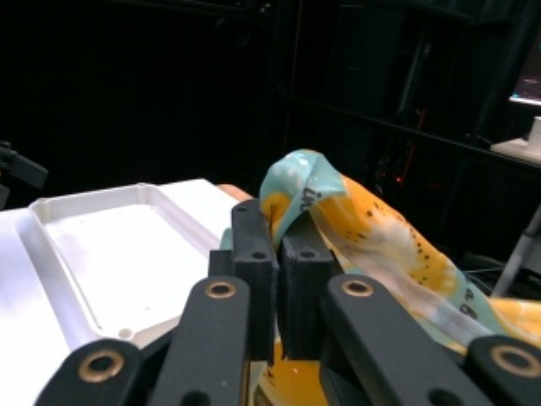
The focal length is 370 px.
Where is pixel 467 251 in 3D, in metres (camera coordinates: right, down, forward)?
(1.009, 0.249, 1.992)

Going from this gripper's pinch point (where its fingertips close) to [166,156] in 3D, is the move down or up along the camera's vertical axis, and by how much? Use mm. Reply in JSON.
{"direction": "up", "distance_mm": 190}

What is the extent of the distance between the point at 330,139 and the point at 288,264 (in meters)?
1.75

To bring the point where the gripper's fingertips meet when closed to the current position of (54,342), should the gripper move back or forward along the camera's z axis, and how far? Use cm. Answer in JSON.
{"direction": "forward", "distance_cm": 23.6}

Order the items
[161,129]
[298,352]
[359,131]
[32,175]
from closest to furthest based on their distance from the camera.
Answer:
[298,352], [32,175], [161,129], [359,131]

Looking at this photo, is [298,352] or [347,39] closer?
[298,352]

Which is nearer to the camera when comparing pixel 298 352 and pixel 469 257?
pixel 298 352

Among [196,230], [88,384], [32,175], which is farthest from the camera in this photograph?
[196,230]

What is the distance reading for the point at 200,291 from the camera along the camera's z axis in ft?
0.22

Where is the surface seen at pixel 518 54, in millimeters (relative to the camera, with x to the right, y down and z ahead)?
(911, -549, 1444)

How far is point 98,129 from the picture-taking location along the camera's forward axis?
1187 mm

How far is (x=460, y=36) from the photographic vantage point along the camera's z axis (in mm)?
1780

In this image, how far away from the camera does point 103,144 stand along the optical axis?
4.003ft

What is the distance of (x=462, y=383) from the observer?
0.05 m

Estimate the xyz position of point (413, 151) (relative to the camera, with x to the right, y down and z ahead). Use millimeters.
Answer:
(757, -276, 2040)

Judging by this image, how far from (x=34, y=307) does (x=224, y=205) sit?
36.5 cm

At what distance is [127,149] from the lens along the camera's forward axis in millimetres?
1289

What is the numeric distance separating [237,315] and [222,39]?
1463 mm

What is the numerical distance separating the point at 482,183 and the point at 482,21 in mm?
721

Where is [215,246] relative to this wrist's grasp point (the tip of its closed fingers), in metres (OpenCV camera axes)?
(-0.077, 0.054, 0.403)

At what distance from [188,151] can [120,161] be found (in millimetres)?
285

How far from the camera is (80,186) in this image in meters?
1.22

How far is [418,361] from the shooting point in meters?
0.05

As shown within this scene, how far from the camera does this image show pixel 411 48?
73.66 inches

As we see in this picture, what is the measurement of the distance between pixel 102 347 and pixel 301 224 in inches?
2.19

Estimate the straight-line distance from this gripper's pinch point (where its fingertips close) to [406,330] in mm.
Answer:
59

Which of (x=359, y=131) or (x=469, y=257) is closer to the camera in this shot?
(x=359, y=131)
